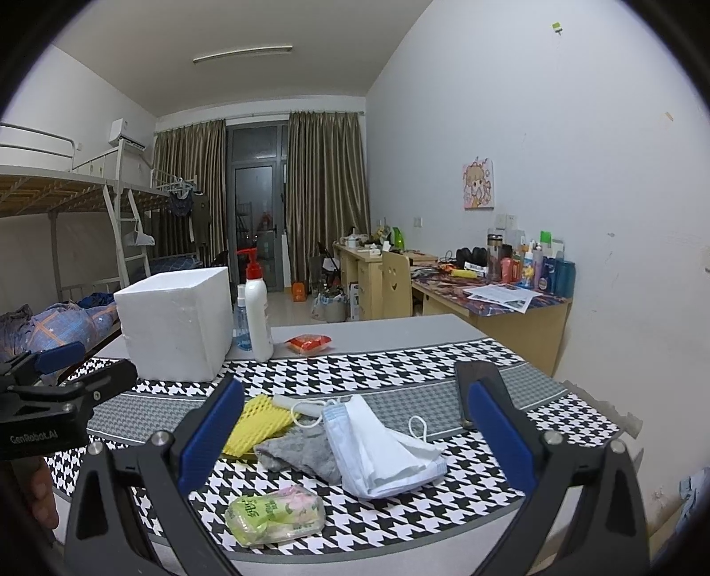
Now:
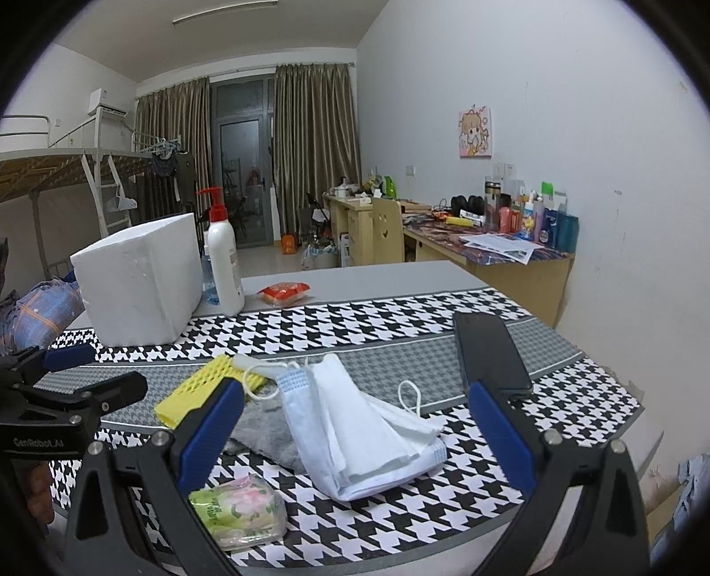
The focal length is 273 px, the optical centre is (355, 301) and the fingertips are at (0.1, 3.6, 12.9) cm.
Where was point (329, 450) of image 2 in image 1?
[360, 460]
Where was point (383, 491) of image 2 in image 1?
[399, 493]
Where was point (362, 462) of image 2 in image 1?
[385, 468]
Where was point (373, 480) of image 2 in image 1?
[392, 484]
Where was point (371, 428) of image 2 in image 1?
[389, 446]
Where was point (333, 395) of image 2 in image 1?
[361, 423]
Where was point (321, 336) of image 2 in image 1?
[343, 382]
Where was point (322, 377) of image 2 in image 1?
[351, 411]
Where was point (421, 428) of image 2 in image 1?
[427, 447]
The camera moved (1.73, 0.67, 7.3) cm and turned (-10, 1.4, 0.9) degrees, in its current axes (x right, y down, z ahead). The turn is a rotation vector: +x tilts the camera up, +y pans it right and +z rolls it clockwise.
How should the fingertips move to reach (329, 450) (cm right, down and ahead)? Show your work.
Same point in image 1: (360, 460)
Lens distortion: too large to triangulate
Depth ≈ 14.4 cm
Right of the camera ≈ -1.6 cm
Down from the camera ≈ 8.8 cm
Offset = (right, down, depth) - fingertips = (-1.6, 8.8, 14.4) - (0.1, 3.6, 12.9) = (-1.7, 5.2, 1.5) cm
Between the fingers? no
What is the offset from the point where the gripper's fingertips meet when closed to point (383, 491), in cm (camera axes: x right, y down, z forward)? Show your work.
Same point in image 1: (399, 493)
Lens distortion: too large to triangulate
Depth ≈ 14.5 cm
Right of the camera ≈ 1.8 cm
Down from the camera ≈ 12.3 cm
Offset = (right, down, depth) - fingertips = (1.8, 12.3, 14.5) - (0.1, 3.6, 12.9) = (1.7, 8.7, 1.6) cm
Between the fingers? no
